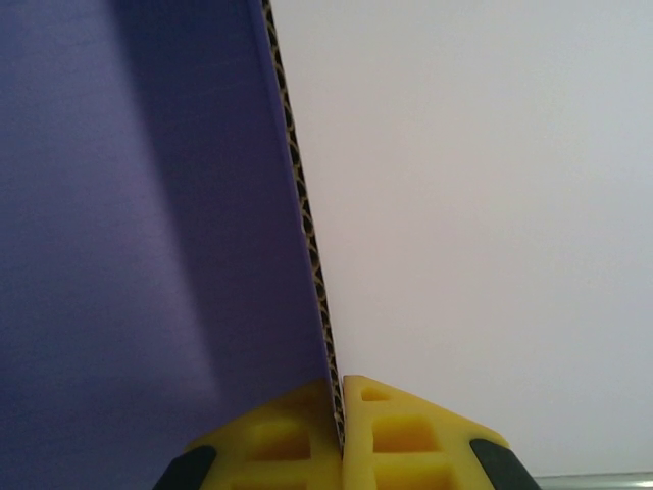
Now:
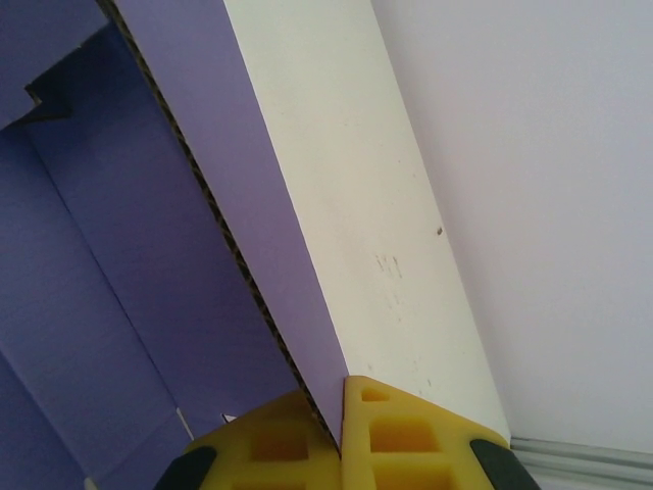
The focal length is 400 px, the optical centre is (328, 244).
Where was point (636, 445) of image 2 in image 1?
hidden
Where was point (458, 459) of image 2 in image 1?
on the gripper
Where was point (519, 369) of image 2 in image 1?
hidden
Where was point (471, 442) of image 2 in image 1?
on the gripper
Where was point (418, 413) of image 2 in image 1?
on the gripper
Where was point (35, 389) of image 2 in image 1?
out of view
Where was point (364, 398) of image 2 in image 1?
on the gripper
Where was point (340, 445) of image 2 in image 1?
on the gripper
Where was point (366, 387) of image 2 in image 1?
on the gripper
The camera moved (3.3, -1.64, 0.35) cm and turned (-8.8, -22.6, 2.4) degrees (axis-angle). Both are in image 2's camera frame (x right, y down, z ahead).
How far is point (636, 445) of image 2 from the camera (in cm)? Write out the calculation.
In image 1: hidden, so can't triangulate
Estimated depth ≈ 45.3 cm
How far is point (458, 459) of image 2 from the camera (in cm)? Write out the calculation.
In image 1: it moves with the camera, so can't triangulate
Estimated depth ≈ 5.8 cm
